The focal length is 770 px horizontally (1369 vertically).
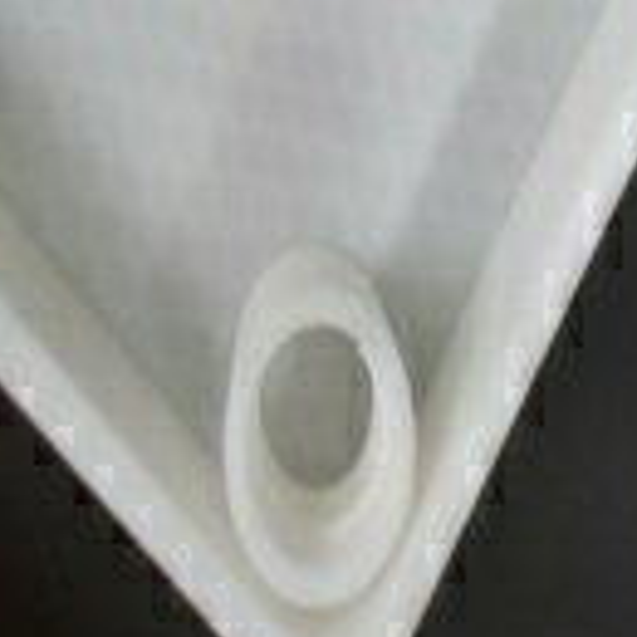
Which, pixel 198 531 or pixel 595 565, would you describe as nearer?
pixel 198 531

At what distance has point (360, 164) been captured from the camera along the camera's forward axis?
0.156 meters

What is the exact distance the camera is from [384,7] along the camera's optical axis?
0.153 meters

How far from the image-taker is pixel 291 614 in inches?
5.62

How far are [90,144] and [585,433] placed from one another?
107mm

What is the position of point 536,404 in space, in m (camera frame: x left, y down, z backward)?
(-0.047, 0.010, -0.164)

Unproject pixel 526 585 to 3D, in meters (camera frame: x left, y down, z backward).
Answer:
(-0.047, 0.034, -0.169)

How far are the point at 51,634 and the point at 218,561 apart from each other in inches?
1.90

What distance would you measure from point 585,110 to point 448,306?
0.035 m

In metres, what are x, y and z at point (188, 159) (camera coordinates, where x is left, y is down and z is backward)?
(0.025, -0.017, -0.155)

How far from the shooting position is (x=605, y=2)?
0.506 feet

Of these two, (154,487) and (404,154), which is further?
(404,154)

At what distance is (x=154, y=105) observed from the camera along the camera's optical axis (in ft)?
0.503

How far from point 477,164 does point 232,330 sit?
5.3 cm

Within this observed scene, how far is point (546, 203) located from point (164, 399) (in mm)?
79

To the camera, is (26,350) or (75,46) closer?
(26,350)

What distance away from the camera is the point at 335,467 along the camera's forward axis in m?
0.163

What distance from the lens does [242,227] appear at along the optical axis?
0.514 feet

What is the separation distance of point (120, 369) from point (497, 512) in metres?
0.080

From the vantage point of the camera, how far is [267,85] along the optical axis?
0.505 ft

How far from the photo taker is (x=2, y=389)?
15.9 centimetres
